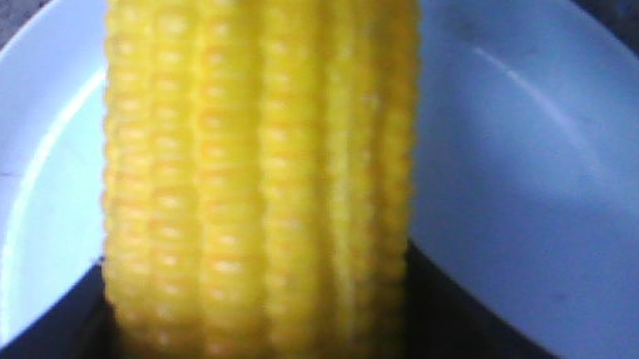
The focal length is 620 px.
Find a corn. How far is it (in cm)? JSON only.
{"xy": [264, 14], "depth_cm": 8.6}
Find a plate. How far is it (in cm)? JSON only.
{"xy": [534, 154], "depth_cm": 13.4}
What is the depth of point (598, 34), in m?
0.122
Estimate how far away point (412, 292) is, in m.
0.093
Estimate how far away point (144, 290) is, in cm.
8.8
